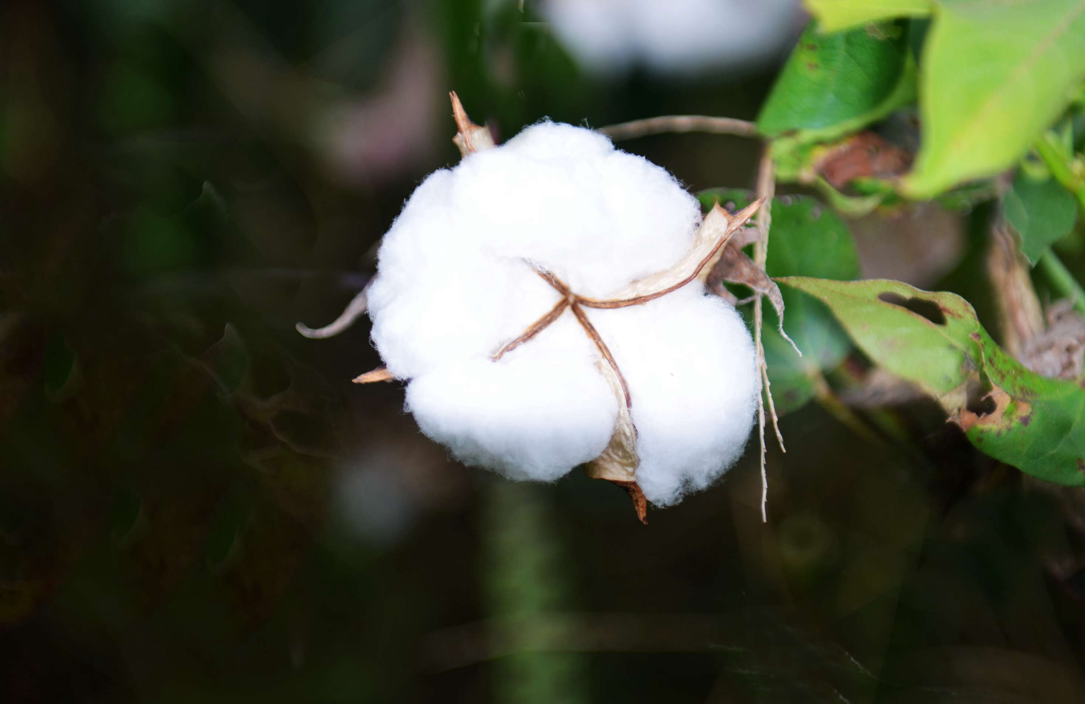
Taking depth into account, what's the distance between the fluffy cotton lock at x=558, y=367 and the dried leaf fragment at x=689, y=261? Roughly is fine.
27 mm.

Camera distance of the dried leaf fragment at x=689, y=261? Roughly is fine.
122 mm.

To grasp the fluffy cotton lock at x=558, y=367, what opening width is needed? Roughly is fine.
68 mm.

